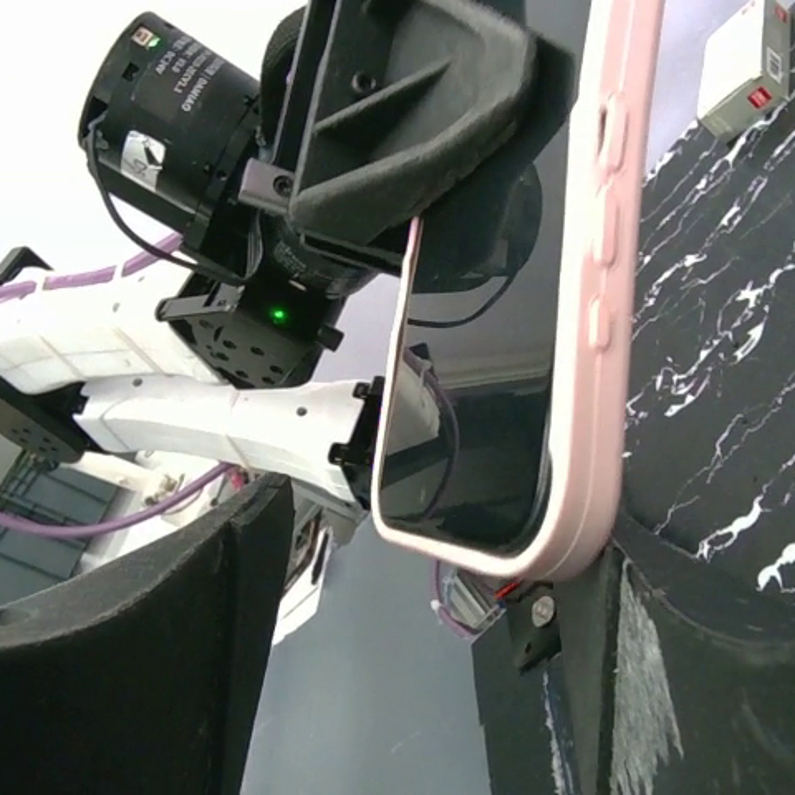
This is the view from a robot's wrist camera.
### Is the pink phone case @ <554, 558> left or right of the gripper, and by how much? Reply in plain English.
The left-right offset of the pink phone case @ <554, 558> with respect to the end effector is 2.1 centimetres right.

